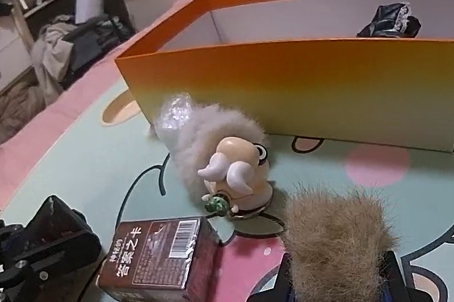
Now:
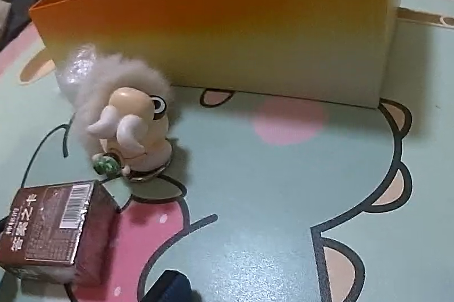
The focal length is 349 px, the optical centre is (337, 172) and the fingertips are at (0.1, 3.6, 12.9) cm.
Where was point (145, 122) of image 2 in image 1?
[252, 167]
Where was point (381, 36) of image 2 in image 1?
out of view
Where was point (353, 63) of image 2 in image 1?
[431, 113]
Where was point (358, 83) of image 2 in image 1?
[436, 131]
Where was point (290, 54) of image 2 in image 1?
[376, 106]
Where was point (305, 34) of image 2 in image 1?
[388, 90]
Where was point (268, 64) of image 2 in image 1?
[355, 115]
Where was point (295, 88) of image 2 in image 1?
[379, 135]
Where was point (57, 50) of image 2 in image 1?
[147, 98]
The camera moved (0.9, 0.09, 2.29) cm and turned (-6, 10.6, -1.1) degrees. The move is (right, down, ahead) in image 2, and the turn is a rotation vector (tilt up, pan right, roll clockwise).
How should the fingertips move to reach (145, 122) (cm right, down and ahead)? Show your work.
Same point in image 1: (252, 167)
Lens distortion: too large to triangulate
Depth: about 12.3 cm
Right of the camera: about -7.7 cm
Down from the camera: about -2.0 cm
From the fingertips = (right, down, depth) - fingertips = (-7.7, -2.0, 12.3) - (0.1, 3.6, 12.9) = (-7.8, -5.6, -0.6) cm
Would the fingertips close on that exact spot? no
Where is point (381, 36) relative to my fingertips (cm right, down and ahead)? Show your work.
Same point in image 1: out of view, so can't triangulate
Depth: about 13.6 cm
Right of the camera: about 1.8 cm
Down from the camera: about -5.6 cm
From the fingertips = (right, down, depth) - fingertips = (1.8, -5.6, 13.6) - (0.1, 3.6, 12.9) = (1.7, -9.2, 0.7) cm
Would the fingertips close on that exact spot? no
